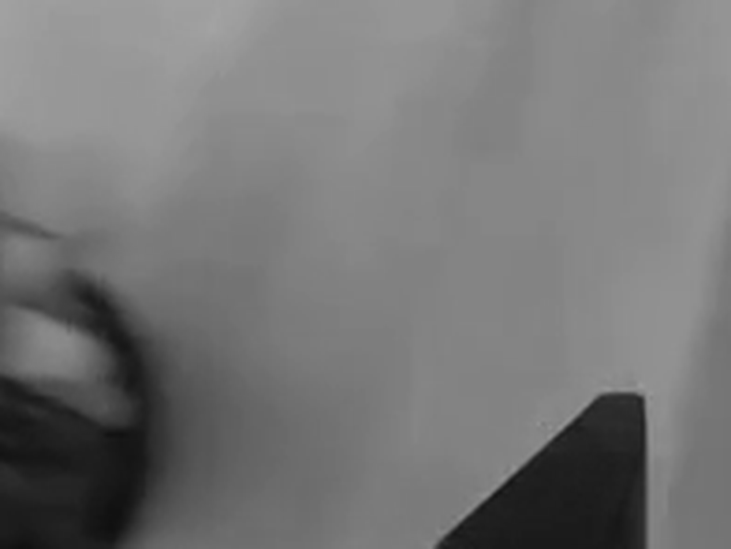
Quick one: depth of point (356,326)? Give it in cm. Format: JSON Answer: {"value_cm": 31.2}
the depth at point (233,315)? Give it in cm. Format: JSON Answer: {"value_cm": 31.6}
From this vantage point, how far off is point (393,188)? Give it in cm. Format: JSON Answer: {"value_cm": 31.3}
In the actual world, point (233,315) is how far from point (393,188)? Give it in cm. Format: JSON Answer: {"value_cm": 5.1}
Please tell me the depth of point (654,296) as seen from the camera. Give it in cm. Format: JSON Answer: {"value_cm": 30.1}
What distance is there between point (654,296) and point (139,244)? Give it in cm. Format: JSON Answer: {"value_cm": 12.9}
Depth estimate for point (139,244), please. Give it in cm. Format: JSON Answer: {"value_cm": 32.1}
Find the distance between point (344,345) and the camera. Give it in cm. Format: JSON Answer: {"value_cm": 31.2}
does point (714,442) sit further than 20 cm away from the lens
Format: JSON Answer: {"value": true}
